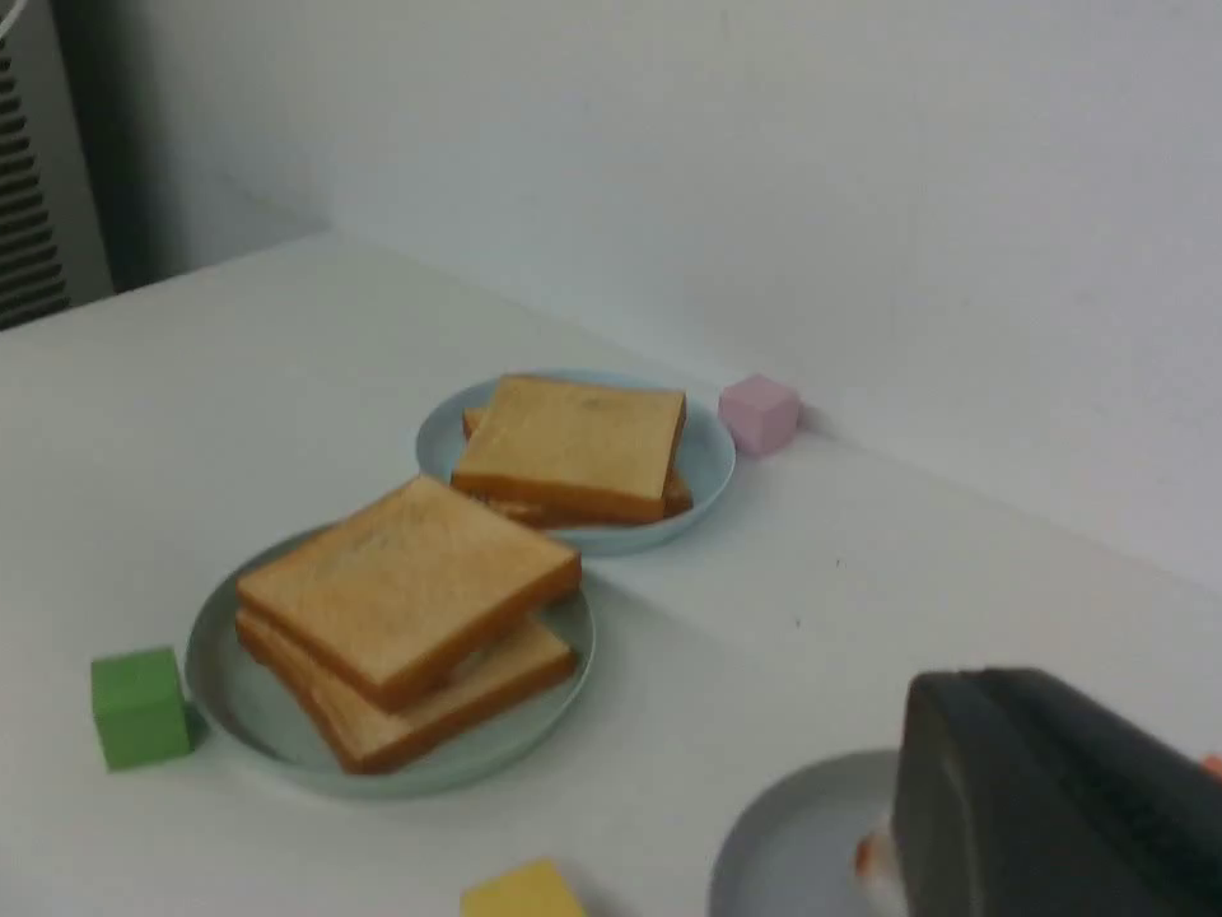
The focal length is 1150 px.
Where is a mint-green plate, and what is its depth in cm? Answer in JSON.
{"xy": [237, 689], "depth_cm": 52.5}
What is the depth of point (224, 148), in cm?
108.3
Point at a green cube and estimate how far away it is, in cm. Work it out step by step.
Pixel: (140, 721)
Opposite edges: (127, 653), (149, 762)
Size in the image = √((149 - 127)² + (762 - 653)²) = 111 px
Physical size ≈ 4.7 cm
Distance from the camera = focal length · physical size / size in the image = 1150 · 4.7 / 111 = 48.7 cm
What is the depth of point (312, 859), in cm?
45.3
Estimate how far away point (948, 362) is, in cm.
63.3
